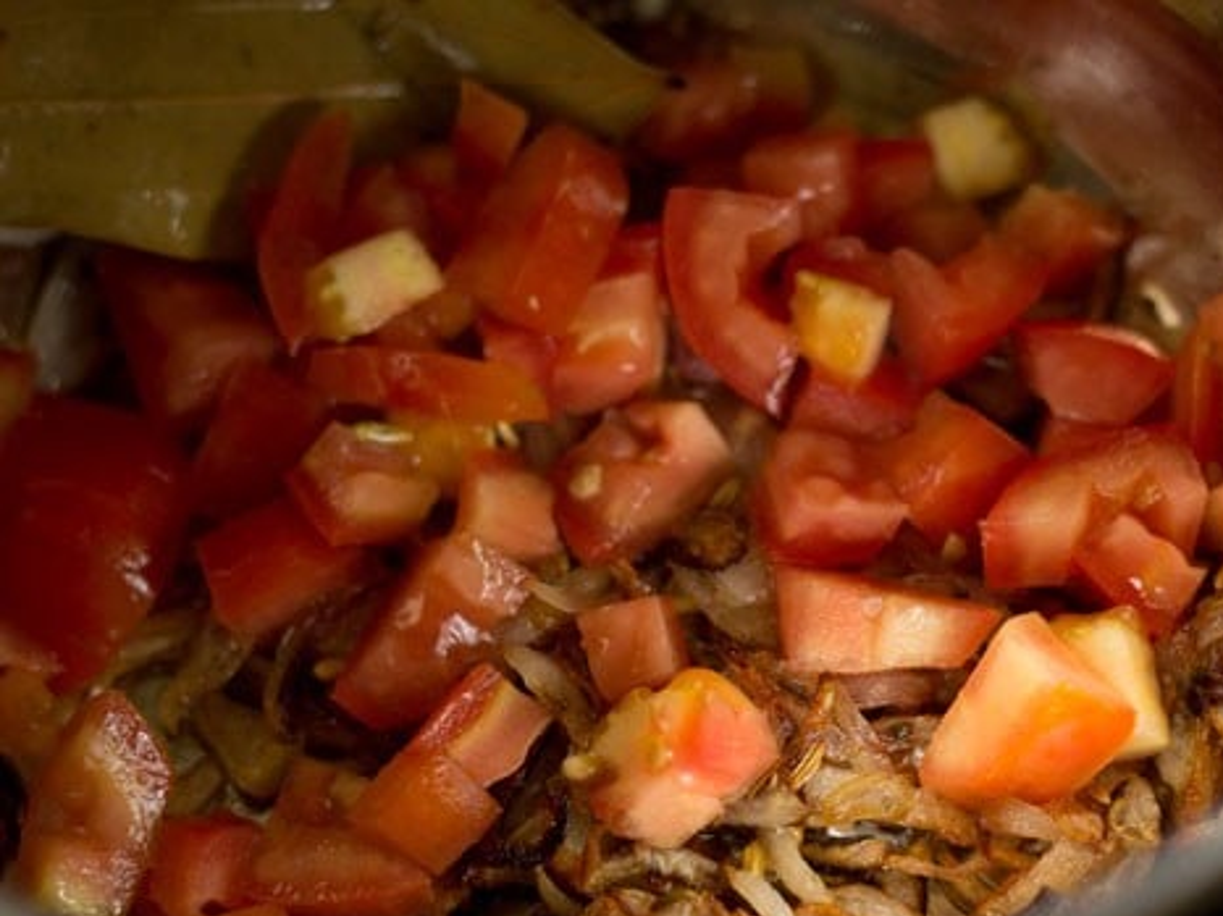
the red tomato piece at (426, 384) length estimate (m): 0.024
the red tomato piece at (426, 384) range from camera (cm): 32.8
